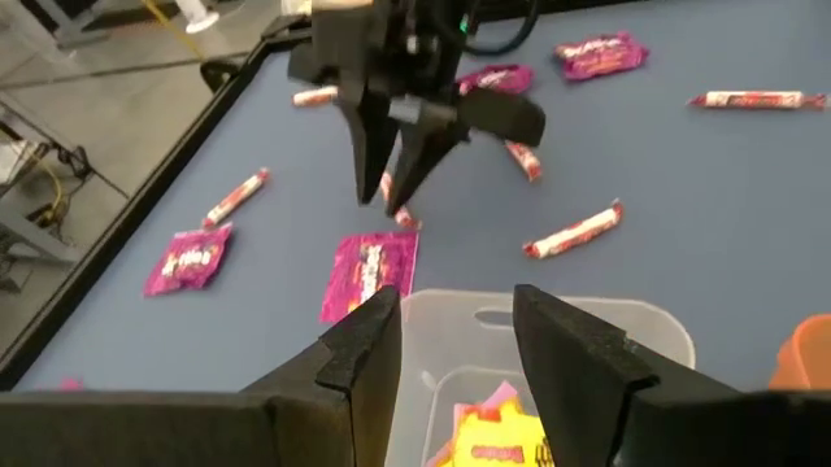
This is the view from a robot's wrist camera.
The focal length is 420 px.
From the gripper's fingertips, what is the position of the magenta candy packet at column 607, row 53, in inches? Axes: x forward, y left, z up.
[12.5, -7.2, 8.1]
